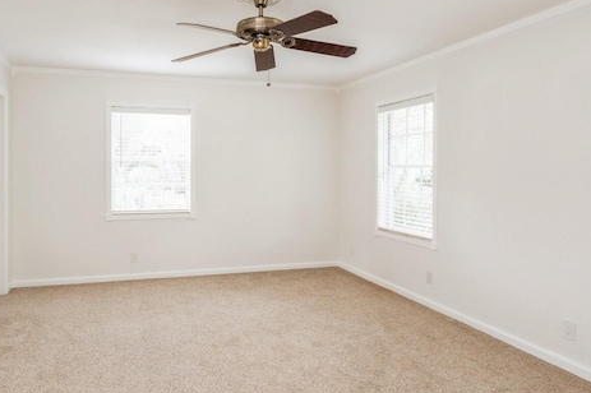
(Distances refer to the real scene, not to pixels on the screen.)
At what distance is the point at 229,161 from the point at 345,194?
1.64 meters

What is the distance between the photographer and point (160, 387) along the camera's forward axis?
9.13ft

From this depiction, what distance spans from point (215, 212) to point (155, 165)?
0.96m

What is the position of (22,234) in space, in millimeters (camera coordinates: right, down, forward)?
(-3113, 431, 4829)

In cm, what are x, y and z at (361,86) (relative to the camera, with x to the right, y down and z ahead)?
(82, -140, 567)

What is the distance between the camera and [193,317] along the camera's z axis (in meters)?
4.09

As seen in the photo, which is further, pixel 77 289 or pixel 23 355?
pixel 77 289

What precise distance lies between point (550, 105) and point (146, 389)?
11.1ft

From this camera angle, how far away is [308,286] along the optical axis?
17.3 feet

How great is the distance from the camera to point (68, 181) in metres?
4.95

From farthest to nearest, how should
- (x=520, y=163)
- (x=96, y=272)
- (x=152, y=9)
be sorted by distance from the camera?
(x=96, y=272) → (x=520, y=163) → (x=152, y=9)

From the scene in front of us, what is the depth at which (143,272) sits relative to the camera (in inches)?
211

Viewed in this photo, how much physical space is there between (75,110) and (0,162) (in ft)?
3.26

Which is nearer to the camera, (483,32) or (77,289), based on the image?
(483,32)

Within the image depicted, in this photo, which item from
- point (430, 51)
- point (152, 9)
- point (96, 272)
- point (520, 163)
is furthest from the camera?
point (96, 272)

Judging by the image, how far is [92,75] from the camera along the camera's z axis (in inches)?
196

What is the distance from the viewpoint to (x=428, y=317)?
169 inches

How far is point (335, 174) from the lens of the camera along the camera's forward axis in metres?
6.28

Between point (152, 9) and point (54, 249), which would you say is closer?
point (152, 9)

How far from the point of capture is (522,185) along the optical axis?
3603 mm

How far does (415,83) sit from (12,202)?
4580 mm

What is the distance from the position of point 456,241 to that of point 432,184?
63 cm

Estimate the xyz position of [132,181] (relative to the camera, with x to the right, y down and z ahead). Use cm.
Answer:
(-199, -18, 525)
